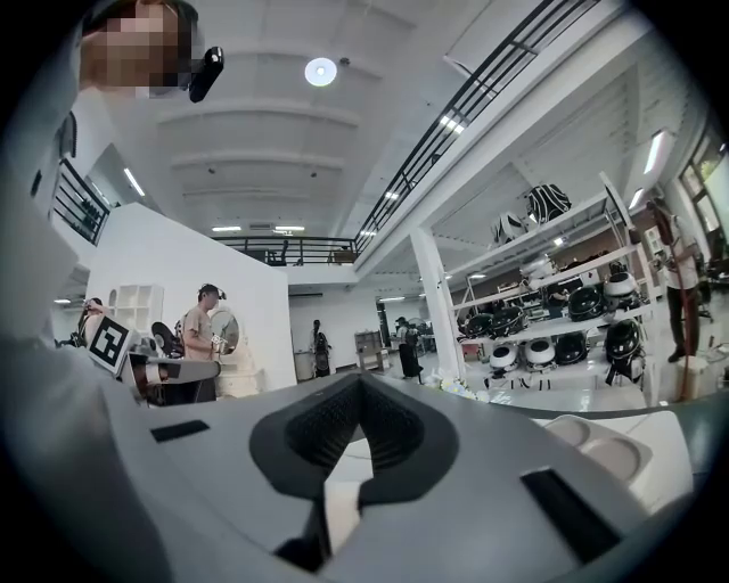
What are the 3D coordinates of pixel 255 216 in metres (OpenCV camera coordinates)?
(-4.569, -3.122, 6.276)

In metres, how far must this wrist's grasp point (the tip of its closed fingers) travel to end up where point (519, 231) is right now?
2.008

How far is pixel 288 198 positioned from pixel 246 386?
21.198 feet

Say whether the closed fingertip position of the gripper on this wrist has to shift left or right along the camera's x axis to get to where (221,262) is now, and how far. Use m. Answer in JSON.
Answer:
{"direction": "left", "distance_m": 2.078}

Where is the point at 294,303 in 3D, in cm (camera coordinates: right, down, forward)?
(-204.2, 37.6, 486.2)

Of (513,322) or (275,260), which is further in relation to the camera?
(275,260)

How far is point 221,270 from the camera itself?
81.43 inches

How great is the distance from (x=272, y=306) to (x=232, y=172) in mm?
5325

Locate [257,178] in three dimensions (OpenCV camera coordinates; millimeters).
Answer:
(-3541, -3769, 4638)

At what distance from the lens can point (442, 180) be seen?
177.1 cm

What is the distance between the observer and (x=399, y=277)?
5231 mm

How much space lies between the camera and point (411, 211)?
2350 millimetres

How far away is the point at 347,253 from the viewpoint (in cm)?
493.8

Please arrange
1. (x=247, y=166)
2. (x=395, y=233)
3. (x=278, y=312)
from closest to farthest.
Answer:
(x=278, y=312)
(x=395, y=233)
(x=247, y=166)

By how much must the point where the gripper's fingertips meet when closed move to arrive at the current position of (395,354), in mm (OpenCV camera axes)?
(1153, 2252, 5832)

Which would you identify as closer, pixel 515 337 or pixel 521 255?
pixel 515 337

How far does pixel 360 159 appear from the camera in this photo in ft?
13.298

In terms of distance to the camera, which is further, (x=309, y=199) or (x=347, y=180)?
(x=309, y=199)

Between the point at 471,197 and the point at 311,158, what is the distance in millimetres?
4810

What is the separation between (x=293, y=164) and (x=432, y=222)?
195.53 inches

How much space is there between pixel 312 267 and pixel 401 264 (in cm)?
224.6

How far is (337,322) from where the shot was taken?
203.93 inches

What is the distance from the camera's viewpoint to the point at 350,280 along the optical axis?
4.430 meters

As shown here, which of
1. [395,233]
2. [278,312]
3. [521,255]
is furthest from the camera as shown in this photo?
[395,233]

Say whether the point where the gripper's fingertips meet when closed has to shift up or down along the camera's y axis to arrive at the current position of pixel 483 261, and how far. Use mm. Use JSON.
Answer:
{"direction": "up", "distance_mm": 374}

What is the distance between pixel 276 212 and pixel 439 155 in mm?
6443

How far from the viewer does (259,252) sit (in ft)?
13.056
